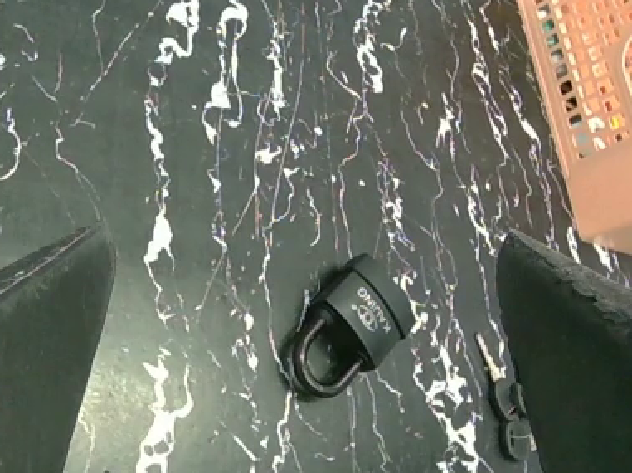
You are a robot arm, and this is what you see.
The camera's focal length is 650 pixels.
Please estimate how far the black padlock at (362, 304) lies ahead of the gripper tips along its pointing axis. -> Roughly 4.1 inches.
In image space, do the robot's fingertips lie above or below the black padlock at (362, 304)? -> Above.
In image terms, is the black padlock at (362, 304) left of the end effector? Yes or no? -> No.
